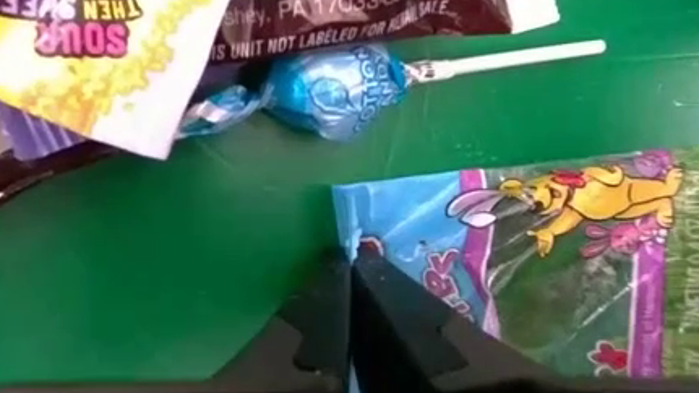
Prompt: At what distance from the camera does the point at 532,69 appear?
Response: 4.9 inches

Prompt: Which sits closer to the camera, the point at 560,135 or the point at 283,17, in this frame?
Response: The point at 283,17

Prompt: Of the point at 651,143 and the point at 162,270, which has the smaller depth?
Response: The point at 162,270

Prompt: Relative to the camera, is the point at 219,356 farther off than the point at 383,8? Write 1 for yes and 0 for no.
Response: 1

